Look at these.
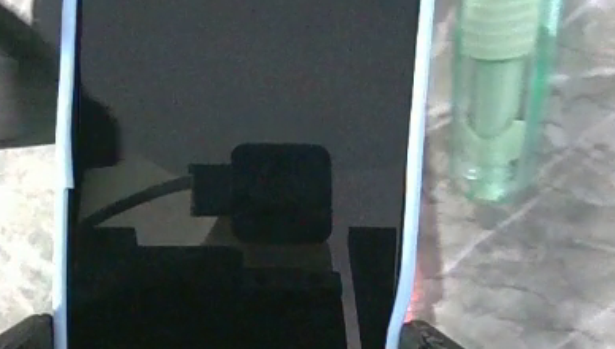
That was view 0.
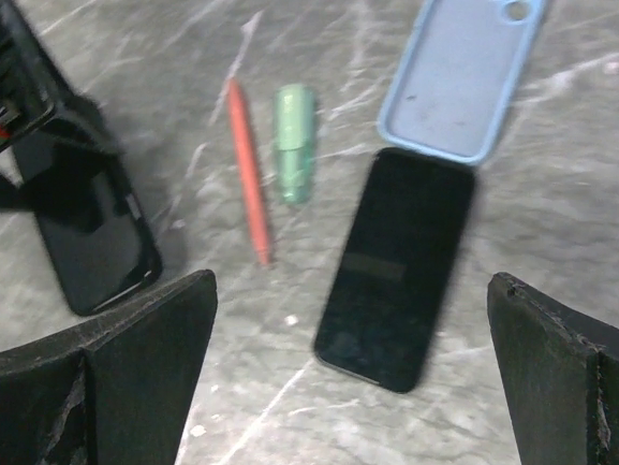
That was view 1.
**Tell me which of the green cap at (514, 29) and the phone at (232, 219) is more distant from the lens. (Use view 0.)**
Checking the green cap at (514, 29) against the phone at (232, 219), the farther from the camera turns out to be the green cap.

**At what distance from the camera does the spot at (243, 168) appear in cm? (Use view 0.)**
The spot at (243, 168) sits 13.7 centimetres from the camera.

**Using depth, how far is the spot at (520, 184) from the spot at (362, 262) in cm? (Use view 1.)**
Straight-line distance, the spot at (520, 184) to the spot at (362, 262): 11.3 centimetres.

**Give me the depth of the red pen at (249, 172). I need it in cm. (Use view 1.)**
Relative to the camera, the red pen at (249, 172) sits at a depth of 33.3 centimetres.

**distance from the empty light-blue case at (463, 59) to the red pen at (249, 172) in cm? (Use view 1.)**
Straight-line distance, the empty light-blue case at (463, 59) to the red pen at (249, 172): 16.8 centimetres.

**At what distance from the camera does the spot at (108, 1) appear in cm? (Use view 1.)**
The photo places the spot at (108, 1) at a depth of 41.7 centimetres.

